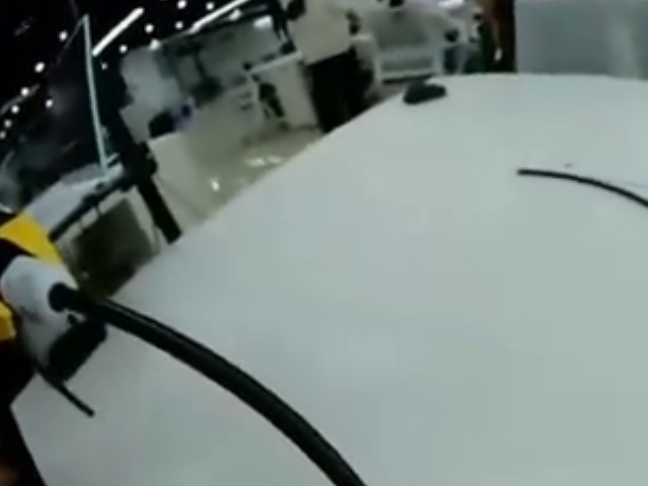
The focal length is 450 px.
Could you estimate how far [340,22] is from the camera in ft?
10.822

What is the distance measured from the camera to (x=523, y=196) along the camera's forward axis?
17.82 inches

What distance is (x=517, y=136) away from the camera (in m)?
0.619

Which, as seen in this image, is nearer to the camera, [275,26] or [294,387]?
[294,387]

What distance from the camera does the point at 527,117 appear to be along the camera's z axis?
68.6cm

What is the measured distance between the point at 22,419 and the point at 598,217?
0.673 metres

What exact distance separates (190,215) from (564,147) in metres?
1.923

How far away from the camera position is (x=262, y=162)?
397.9cm

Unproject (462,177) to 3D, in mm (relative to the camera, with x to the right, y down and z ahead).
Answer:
(167, -86, 539)

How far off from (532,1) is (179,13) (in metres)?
5.760

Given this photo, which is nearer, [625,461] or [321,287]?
[625,461]

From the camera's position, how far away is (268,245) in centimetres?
54.0

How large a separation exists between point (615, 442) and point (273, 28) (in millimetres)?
6213

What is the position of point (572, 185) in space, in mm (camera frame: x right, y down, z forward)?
(270, -77, 447)

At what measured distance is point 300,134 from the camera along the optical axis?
4.371 m

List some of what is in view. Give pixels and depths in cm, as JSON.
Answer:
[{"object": "gland", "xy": [37, 291], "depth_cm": 12.5}]

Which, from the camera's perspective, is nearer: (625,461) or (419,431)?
(625,461)

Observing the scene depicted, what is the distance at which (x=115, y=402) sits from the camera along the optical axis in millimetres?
380
